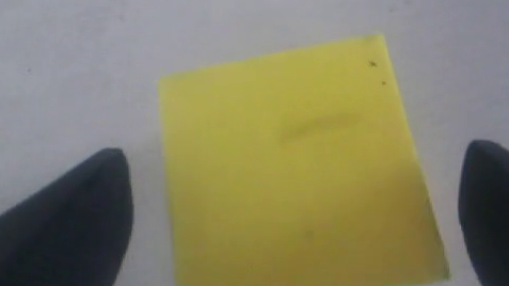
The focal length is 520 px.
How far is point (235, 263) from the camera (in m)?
0.12
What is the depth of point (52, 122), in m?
0.20
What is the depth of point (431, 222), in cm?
12.0
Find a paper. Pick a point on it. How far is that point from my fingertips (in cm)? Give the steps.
Where the fingertips would meet: pixel (301, 210), depth ~ 12.0 cm
Paper: pixel (300, 201), depth ~ 12.4 cm
Ahead = object depth - fingertip depth = 12.4 - 12.0 = 0.4 cm
Right of the fingertips ~ 0.0 cm
Down from the fingertips ~ -0.1 cm
Distance = sqrt(ahead**2 + right**2 + down**2) = sqrt(0.4**2 + 0.0**2 + (-0.1)**2) = 0.4 cm
